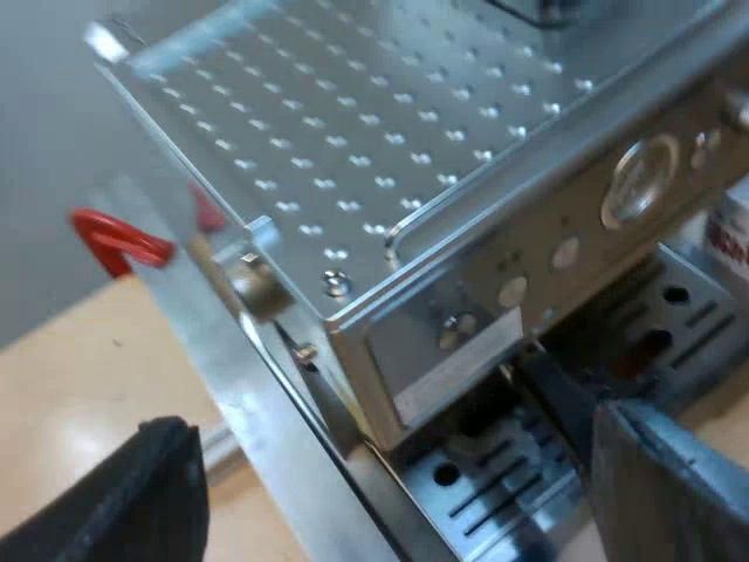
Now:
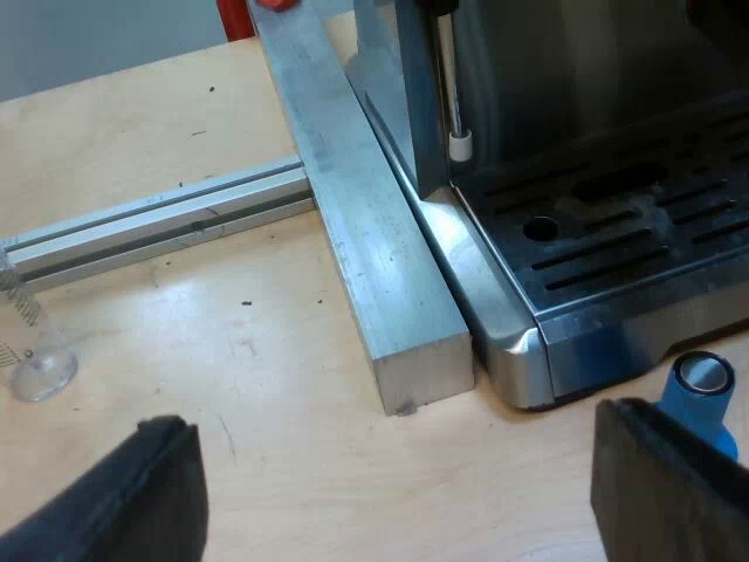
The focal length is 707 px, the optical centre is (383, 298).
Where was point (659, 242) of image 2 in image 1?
[533, 467]
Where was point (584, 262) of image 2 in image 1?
[486, 501]
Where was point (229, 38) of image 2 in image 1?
[112, 274]
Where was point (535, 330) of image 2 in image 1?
out of view
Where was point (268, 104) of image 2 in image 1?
[174, 349]
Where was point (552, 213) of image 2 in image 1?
[450, 455]
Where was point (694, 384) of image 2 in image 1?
out of view
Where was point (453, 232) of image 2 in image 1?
[380, 490]
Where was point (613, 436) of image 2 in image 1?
on the gripper
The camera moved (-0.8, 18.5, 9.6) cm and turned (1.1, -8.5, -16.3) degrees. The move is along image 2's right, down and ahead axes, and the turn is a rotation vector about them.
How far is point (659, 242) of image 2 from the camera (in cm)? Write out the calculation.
Same point in image 1: (533, 467)
Lens distortion: small
Corrected for the turn = (533, 467) rotated by (-1.1, 8.5, 16.3) degrees = (588, 540)
Disparity in y = 540 - 242 = 298 px
Pixels from centre = 540 - 298 = 242 px
Depth = (focal length * move down - pixels from centre * move ahead) / disparity = (707 * 18.5 - 242 * 9.6) / 298 = (13079.5 - 2323.2) / 298 = 10756.3 / 298 = 36.1 cm
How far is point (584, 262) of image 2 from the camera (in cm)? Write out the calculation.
Same point in image 1: (486, 501)
Lens distortion: small
Corrected for the turn = (486, 501) rotated by (-1.1, 8.5, 16.3) degrees = (530, 558)
Disparity in y = 558 - 262 = 296 px
Pixels from centre = 558 - 298 = 260 px
Depth = (focal length * move down - pixels from centre * move ahead) / disparity = (707 * 18.5 - 260 * 9.6) / 296 = (13079.5 - 2496) / 296 = 10583.5 / 296 = 35.8 cm
